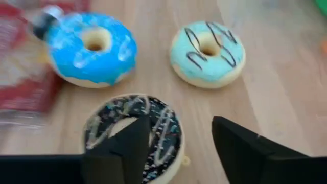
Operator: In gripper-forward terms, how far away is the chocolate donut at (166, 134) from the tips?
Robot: Around 1.3 cm forward.
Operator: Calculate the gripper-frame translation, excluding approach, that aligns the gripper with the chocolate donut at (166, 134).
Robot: 0.9 cm to the left and 1.9 cm down in the end effector's frame.
